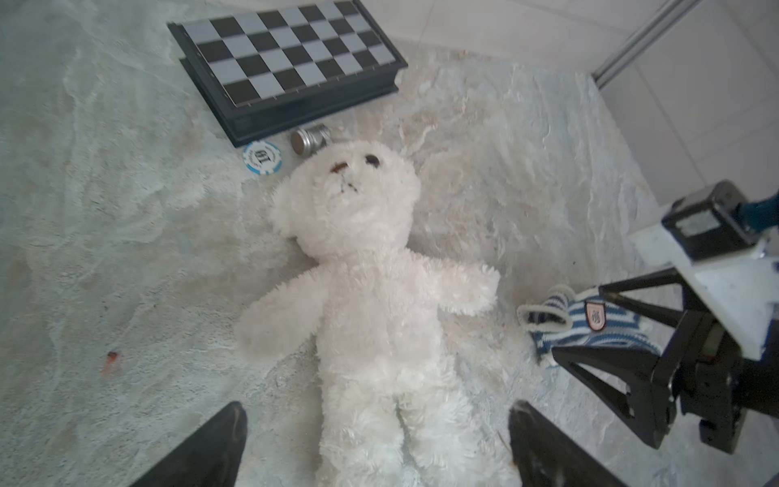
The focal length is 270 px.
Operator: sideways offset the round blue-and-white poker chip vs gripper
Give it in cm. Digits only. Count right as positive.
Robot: -12.6
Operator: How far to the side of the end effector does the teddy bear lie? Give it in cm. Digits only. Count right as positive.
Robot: -0.3
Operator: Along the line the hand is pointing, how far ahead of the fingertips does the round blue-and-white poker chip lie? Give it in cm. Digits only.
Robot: 26.4
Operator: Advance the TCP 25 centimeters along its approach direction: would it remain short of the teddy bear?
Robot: nope
